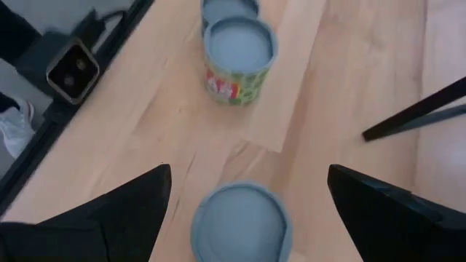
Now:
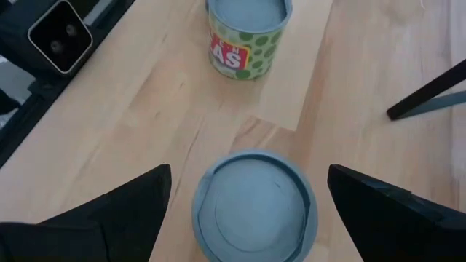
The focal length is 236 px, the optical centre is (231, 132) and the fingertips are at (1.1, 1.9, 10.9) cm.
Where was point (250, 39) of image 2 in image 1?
[240, 78]
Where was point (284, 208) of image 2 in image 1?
[265, 227]
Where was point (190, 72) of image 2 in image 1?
[188, 97]
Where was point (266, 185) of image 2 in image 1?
[252, 209]
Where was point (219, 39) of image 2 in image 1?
[213, 74]
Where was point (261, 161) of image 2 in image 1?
[248, 189]
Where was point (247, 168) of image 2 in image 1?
[236, 196]
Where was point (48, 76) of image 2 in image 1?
[60, 106]
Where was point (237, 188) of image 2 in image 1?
[228, 213]
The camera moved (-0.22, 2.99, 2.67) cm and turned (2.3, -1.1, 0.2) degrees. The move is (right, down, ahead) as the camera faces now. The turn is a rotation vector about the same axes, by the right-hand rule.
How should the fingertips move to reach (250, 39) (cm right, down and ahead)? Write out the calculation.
Match in image 1: (240, 78)
Lens distortion: small
With the camera's turn undone = (240, 78) rotated by (-2.3, 1.1, -0.2) degrees = (244, 88)
Shift in y = 88 − 39 = 49 px
Pixels from centre = 88 − 132 = -44 px
Depth = (focal length × move down − pixels from centre × move ahead) / shift = (236 × 2.99 − (-44) × 2.67) / 49 = (705.64 − (-117.48)) / 49 = 823.12 / 49 = 16.8 cm
Right of the camera = (x − centre x) × depth / focal length = (250 − 231) × 16.8 / 236 = 1.4 cm
Down from the camera = (y − centre y) × depth / focal length = (39 − 132) × 16.8 / 236 = -6.6 cm
Offset = (right, down, depth) − fingertips = (1.4, -6.6, 16.8) − (1.1, 1.9, 10.9) = (0.3, -8.5, 5.9) cm
Between the fingers? no
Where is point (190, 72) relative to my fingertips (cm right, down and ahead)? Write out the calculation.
Match in image 1: (188, 97)
Lens distortion: small
With the camera's turn undone = (188, 97) rotated by (-2.3, 1.1, -0.2) degrees = (193, 107)
Shift in y = 107 − 72 = 35 px
Pixels from centre = 107 − 132 = -25 px
Depth = (focal length × move down − pixels from centre × move ahead) / shift = (236 × 2.99 − (-25) × 2.67) / 35 = (705.64 − (-66.75)) / 35 = 772.39 / 35 = 22.1 cm
Right of the camera = (x − centre x) × depth / focal length = (190 − 231) × 22.1 / 236 = -3.8 cm
Down from the camera = (y − centre y) × depth / focal length = (72 − 132) × 22.1 / 236 = -5.6 cm
Offset = (right, down, depth) − fingertips = (-3.8, -5.6, 22.1) − (1.1, 1.9, 10.9) = (-4.9, -7.5, 11.2) cm
Between the fingers? no
